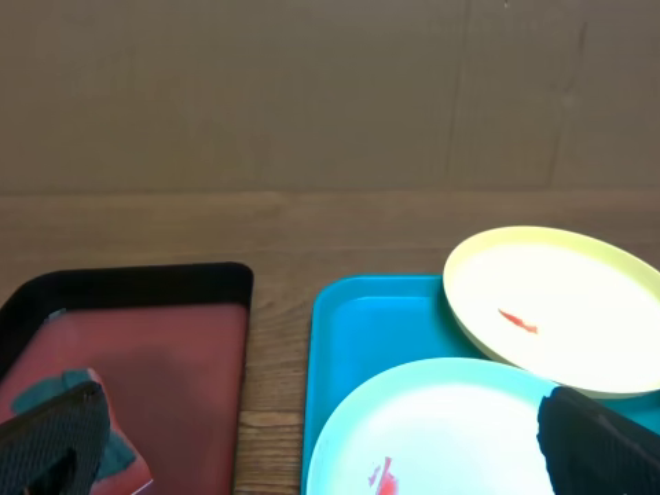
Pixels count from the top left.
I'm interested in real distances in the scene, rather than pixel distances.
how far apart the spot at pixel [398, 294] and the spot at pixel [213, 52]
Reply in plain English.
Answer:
As the crow flies, the spot at pixel [398, 294] to the spot at pixel [213, 52] is 0.371 m.
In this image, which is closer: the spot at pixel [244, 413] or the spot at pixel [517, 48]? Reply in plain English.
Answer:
Between the spot at pixel [244, 413] and the spot at pixel [517, 48], the one more in the foreground is the spot at pixel [244, 413].
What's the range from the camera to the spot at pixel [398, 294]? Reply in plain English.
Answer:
From the viewpoint of this photo, the spot at pixel [398, 294] is 0.396 m away.
